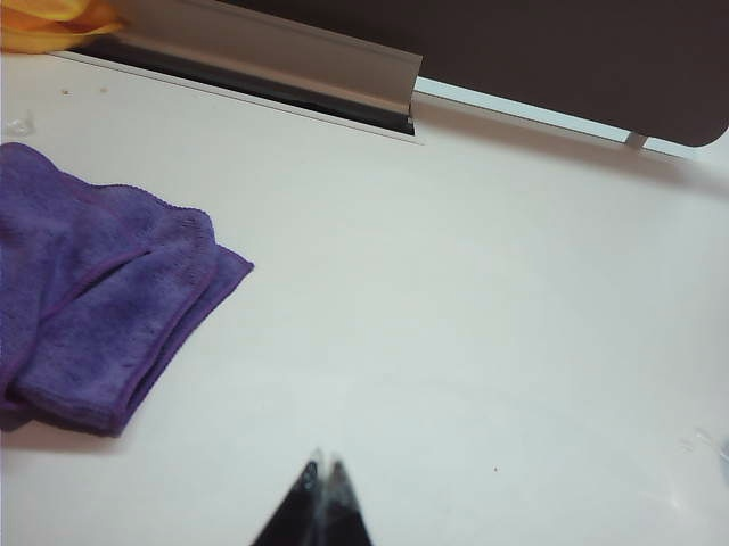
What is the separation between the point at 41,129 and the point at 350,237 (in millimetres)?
247

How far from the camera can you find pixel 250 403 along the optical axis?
0.254 m

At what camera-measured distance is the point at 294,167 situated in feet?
1.445

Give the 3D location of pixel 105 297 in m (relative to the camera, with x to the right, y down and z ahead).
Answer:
(-0.133, 0.011, 0.257)

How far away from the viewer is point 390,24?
59.2cm

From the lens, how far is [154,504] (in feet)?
0.681

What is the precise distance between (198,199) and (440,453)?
242 millimetres

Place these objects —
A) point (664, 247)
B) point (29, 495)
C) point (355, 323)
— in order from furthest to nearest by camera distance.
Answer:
1. point (664, 247)
2. point (355, 323)
3. point (29, 495)

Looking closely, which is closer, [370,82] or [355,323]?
[355,323]

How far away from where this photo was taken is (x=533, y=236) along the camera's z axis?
1.478 feet

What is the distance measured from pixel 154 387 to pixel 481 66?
1.758 feet

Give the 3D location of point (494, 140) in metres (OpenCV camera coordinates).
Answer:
(0.140, -0.156, 0.600)

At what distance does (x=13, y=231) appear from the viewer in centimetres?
25.4

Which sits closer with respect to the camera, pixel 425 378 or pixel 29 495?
pixel 29 495

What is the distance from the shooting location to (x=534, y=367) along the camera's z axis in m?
0.323

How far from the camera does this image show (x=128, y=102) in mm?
455

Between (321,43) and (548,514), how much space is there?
0.518 m
